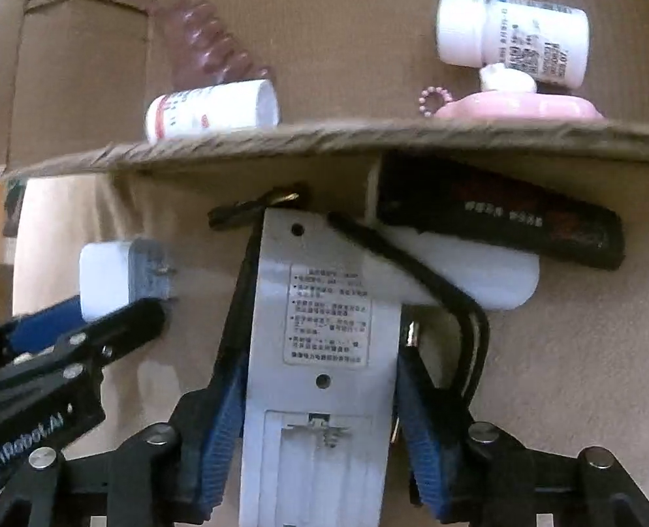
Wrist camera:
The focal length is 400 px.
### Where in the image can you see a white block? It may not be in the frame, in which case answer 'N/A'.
(463,278)

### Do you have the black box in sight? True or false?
true

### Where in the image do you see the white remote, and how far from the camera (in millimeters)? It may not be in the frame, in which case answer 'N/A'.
(319,392), 108 millimeters

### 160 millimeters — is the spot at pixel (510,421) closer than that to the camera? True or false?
true

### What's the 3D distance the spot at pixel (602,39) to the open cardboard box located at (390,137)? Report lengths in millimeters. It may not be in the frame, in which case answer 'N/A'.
approximately 120 millimeters

